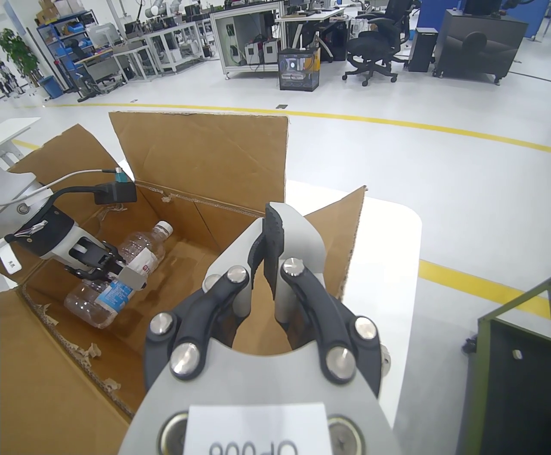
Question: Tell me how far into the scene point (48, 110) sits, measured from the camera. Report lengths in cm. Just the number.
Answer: 393.6

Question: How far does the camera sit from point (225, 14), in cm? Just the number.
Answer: 275.3

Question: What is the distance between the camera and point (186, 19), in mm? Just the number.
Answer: 4032

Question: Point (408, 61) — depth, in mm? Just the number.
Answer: 2508

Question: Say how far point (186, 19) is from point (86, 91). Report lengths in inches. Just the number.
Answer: 99.5

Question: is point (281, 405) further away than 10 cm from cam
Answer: no

